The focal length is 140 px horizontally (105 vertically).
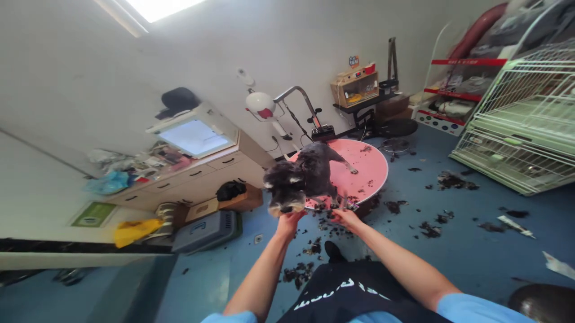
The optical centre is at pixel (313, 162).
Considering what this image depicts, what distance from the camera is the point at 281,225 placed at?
41.3 cm

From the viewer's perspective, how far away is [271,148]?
2.073 metres

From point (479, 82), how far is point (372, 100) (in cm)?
82.8

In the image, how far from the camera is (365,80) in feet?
4.606

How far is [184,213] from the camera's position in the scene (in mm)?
2054

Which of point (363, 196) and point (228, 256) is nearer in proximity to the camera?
point (363, 196)

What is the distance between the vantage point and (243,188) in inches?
69.40

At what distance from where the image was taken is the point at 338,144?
1.075 m

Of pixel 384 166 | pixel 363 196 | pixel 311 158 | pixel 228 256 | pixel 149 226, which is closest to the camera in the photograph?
pixel 311 158

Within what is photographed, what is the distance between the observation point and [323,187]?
1.712 feet

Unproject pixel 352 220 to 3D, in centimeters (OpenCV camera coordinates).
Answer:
(12.2, 24.3, 44.6)

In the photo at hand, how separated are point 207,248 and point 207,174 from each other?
1186mm

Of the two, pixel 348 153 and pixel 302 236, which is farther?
pixel 302 236

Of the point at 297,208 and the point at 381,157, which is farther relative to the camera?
the point at 381,157

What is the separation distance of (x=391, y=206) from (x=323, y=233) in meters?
0.736

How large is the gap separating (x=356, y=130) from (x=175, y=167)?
2.303 m

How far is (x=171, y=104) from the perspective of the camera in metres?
1.290

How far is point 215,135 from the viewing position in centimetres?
184.6

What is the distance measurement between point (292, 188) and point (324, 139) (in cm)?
83.2

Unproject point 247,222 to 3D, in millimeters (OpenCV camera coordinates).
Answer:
(-840, 1000, 1792)

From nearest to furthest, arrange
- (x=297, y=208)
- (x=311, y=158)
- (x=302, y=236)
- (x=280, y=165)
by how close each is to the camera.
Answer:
1. (x=297, y=208)
2. (x=280, y=165)
3. (x=311, y=158)
4. (x=302, y=236)

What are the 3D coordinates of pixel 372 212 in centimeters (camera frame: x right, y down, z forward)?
(55.4, 62.1, 133.9)

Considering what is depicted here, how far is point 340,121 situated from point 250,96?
116.1 cm
